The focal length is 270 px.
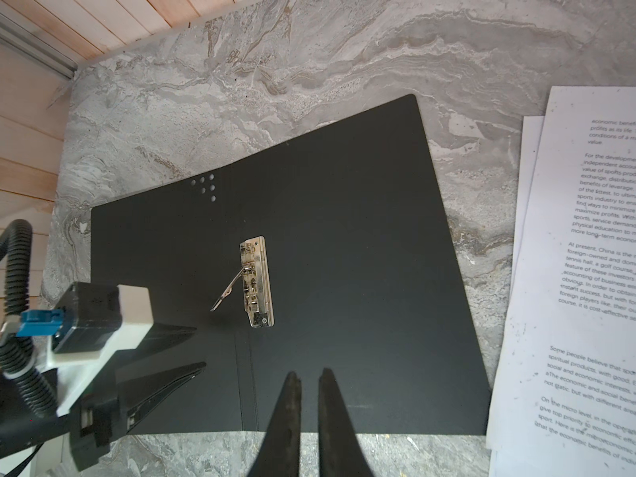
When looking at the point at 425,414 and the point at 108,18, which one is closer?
the point at 425,414

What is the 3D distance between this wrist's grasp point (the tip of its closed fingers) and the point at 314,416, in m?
0.224

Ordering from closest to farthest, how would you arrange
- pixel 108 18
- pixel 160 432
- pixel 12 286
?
pixel 12 286, pixel 160 432, pixel 108 18

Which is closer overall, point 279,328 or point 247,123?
point 279,328

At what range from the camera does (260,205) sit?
13.08 inches

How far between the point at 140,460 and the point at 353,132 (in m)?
0.478

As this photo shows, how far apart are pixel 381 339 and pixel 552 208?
185mm

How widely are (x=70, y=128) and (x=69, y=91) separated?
3.29 inches

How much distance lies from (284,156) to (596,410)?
0.354m

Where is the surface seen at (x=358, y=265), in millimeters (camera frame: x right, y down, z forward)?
(41, 27, 284)

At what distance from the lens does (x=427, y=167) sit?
0.275 metres

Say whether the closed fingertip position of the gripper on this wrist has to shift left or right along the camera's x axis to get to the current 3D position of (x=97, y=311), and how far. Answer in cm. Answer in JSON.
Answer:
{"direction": "left", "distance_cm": 12.7}

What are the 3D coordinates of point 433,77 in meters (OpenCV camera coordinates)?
(0.120, -0.159, 0.284)

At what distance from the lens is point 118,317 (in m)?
0.163

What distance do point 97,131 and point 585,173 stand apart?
68.2cm

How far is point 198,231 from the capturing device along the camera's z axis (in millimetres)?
359

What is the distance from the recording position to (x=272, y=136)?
340 mm

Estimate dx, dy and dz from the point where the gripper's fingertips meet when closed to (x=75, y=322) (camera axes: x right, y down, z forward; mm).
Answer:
(-130, -5, 49)

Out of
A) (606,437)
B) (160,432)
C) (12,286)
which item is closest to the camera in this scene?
(12,286)

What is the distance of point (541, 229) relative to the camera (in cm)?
23.9

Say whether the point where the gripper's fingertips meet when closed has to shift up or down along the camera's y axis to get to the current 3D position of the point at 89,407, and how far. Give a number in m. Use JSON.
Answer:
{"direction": "down", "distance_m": 0.064}

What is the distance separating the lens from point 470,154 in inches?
10.41

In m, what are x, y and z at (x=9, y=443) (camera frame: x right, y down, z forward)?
(-0.207, 0.129, 0.170)

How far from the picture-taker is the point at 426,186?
10.73 inches

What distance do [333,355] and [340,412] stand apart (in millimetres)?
220

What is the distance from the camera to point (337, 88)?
1.044 feet

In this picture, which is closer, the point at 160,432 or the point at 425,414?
the point at 425,414
